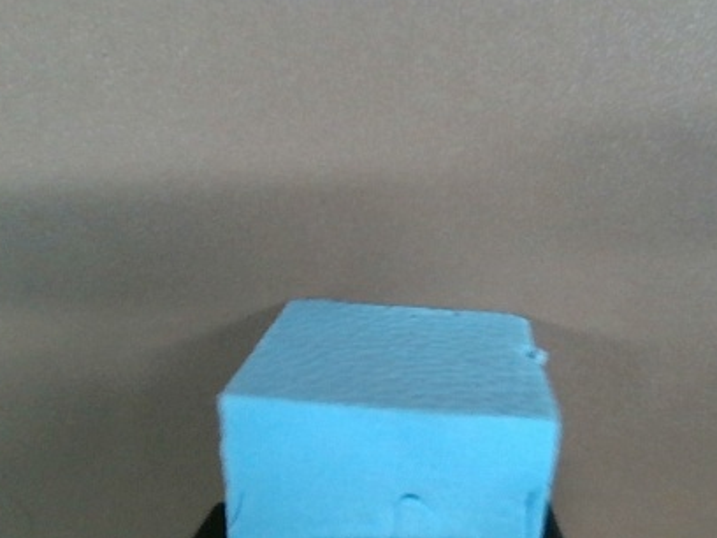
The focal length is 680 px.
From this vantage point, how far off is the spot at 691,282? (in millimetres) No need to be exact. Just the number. 156
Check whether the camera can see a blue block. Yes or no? Yes.
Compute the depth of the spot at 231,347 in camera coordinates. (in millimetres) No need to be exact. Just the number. 175
